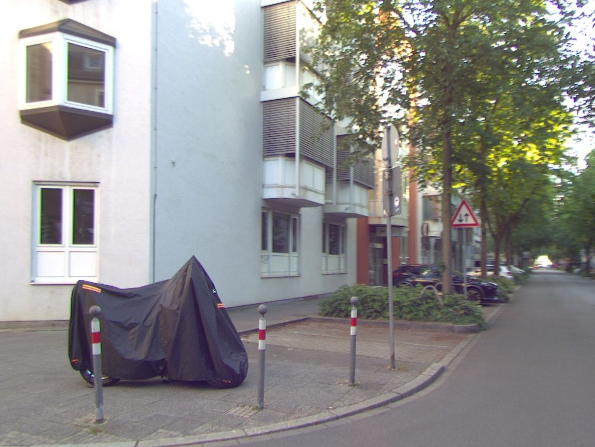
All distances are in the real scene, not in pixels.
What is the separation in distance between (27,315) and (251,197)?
6.73 metres

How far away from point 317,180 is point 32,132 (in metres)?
8.61

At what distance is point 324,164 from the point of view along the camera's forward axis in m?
17.5

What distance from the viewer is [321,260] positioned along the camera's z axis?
19.8m

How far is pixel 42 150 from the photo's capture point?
10805 millimetres

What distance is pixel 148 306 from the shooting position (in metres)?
6.08

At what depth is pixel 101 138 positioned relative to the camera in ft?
35.9

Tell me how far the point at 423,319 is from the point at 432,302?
650mm

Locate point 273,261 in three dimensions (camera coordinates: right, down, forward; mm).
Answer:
(-784, 1200, 16245)

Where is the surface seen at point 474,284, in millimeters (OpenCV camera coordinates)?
(6926, 2280, 18669)

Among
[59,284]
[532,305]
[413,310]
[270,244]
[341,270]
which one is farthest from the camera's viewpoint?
[341,270]

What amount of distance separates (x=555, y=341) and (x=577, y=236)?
72648mm

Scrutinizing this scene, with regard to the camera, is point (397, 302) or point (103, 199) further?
point (397, 302)

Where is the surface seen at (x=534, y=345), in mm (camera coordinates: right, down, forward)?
(4427, 2176, 8837)

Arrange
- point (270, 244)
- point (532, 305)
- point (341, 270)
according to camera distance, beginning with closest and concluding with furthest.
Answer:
point (532, 305)
point (270, 244)
point (341, 270)

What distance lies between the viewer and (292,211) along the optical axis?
1758 centimetres

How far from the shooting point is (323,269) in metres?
19.9

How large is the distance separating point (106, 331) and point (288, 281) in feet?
36.8

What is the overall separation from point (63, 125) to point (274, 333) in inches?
242

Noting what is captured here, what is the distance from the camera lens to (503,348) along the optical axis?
8.53 m

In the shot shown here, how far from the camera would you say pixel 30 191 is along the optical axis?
10.7 metres

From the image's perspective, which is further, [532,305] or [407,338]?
[532,305]

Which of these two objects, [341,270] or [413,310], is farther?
[341,270]
